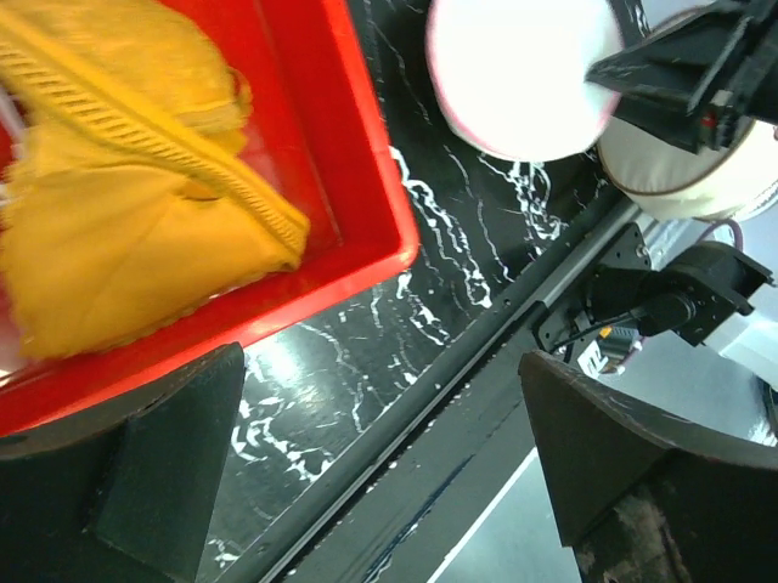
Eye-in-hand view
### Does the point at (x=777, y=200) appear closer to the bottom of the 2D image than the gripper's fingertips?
No

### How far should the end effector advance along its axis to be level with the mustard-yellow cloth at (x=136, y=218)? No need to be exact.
0.11 m

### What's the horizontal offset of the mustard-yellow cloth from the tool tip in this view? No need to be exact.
Left: 0.13 m

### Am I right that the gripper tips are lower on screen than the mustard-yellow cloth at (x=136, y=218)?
Yes

